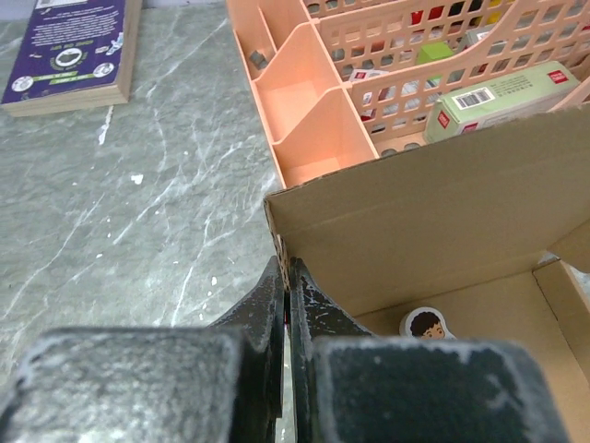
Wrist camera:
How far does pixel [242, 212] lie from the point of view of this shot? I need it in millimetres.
approx. 330 mm
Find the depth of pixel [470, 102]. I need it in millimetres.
approx. 294 mm
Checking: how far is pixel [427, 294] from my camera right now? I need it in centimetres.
approx. 27.1 cm
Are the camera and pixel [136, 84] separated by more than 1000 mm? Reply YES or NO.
NO
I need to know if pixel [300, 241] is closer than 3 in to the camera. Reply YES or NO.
NO
